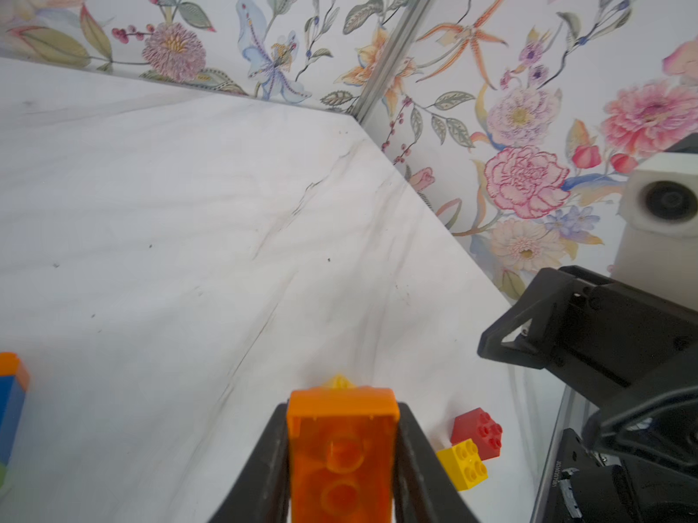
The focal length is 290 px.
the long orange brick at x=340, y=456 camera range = 7.7 cm
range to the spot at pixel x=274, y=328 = 30.1 cm
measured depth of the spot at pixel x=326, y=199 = 47.8 cm
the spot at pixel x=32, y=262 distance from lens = 22.6 cm
